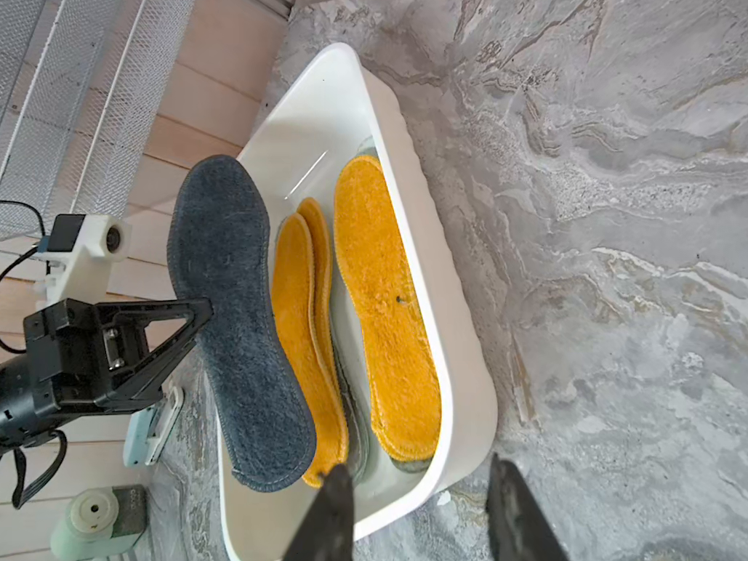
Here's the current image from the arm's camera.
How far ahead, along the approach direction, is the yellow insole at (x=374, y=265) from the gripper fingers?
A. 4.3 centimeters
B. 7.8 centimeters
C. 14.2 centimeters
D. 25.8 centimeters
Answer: D
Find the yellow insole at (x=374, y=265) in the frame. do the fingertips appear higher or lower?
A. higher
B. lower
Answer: B
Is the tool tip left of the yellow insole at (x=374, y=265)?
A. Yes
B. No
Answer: B
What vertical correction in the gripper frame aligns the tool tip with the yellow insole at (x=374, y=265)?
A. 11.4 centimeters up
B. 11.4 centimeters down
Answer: B
